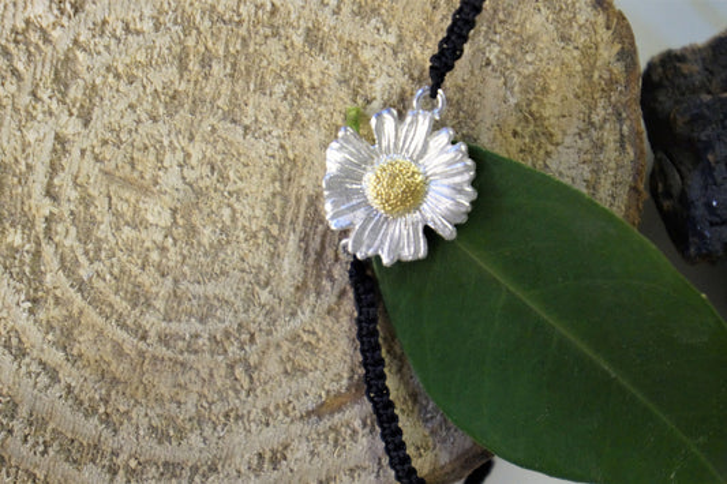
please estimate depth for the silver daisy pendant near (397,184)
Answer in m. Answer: 0.116 metres
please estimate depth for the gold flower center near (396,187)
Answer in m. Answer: 0.117 metres
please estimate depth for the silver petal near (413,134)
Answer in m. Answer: 0.117 metres
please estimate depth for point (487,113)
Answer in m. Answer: 0.122 metres
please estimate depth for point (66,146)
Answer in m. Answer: 0.119 metres
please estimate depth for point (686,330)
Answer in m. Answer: 0.116 metres
